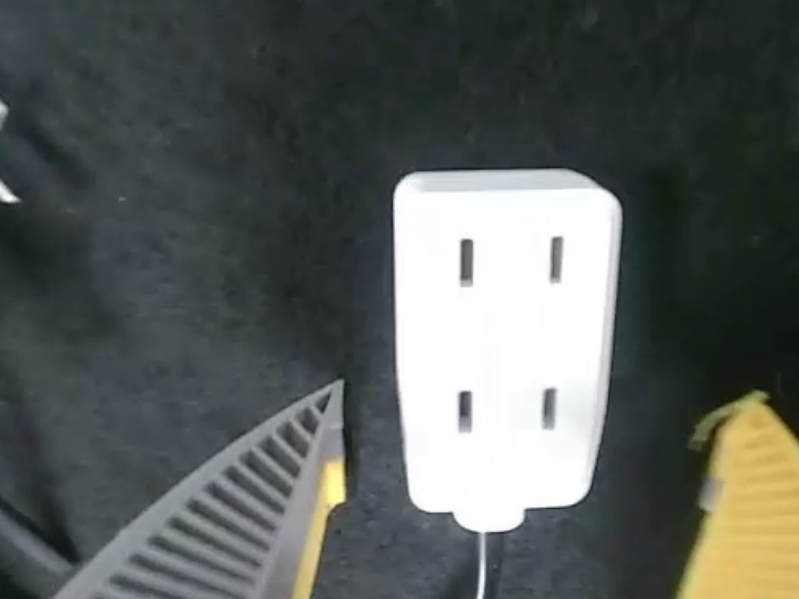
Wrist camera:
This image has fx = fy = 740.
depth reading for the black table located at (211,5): 0.117 meters.
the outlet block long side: 0.059 meters.
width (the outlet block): 0.032 meters.
